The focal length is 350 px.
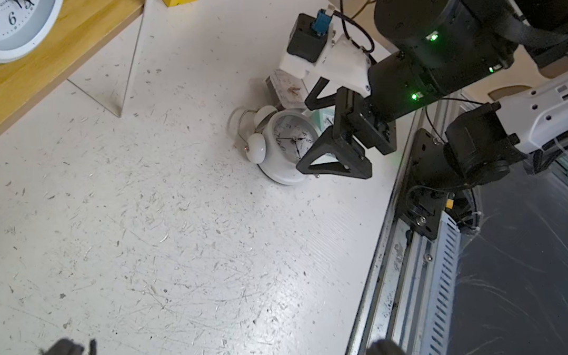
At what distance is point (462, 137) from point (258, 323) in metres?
0.355

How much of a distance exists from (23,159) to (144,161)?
120 mm

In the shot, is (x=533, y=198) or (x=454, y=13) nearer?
(x=454, y=13)

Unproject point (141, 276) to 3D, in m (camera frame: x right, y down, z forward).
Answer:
(-0.142, 0.091, 0.334)

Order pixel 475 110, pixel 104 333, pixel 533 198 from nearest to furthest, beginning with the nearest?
pixel 104 333 → pixel 475 110 → pixel 533 198

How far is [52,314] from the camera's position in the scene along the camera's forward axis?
28.3 cm

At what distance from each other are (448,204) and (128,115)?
1.699ft

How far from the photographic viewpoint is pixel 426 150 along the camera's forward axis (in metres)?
0.646

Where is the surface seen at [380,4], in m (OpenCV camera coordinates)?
(0.071, -0.124, 0.278)

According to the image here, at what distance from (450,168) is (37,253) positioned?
20.80 inches

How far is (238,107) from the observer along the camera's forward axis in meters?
0.484

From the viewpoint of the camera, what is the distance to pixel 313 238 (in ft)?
1.511

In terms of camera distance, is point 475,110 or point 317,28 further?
point 475,110

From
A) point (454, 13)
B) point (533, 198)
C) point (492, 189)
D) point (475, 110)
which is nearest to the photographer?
point (454, 13)

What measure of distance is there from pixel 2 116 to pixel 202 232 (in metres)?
0.236

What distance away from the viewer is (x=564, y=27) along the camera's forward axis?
277mm

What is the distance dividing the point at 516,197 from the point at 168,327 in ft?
2.213

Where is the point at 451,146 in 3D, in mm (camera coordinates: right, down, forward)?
(226, -43, 536)

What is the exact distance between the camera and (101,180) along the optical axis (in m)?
0.348

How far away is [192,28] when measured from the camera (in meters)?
0.499

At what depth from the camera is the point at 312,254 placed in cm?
45.1

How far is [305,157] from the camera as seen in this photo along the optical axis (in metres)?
0.400

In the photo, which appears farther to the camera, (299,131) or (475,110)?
(475,110)
